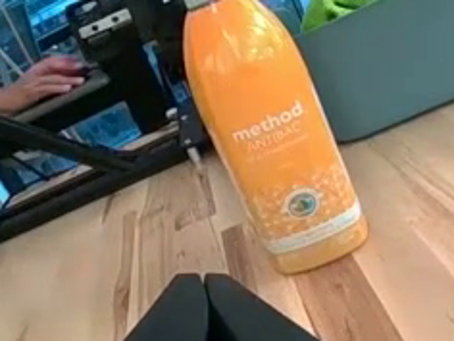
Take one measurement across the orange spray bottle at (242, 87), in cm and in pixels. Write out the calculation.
Real span ≈ 7.4 cm
Opposite edges: (198, 108), (303, 61)
Span in the image = sqrt((303 - 198)^2 + (108 - 61)^2) = 115 px
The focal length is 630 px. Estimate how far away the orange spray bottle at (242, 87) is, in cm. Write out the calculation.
Distance from the camera = focal length * real span / span in the image = 630 * 7.4 / 115 = 40.5 cm
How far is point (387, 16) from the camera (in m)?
0.527
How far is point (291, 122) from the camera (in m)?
0.398
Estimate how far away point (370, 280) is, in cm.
40.0
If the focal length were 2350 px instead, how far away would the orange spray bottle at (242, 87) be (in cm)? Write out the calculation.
Distance from the camera = focal length * real span / span in the image = 2350 * 7.4 / 115 = 151.2 cm
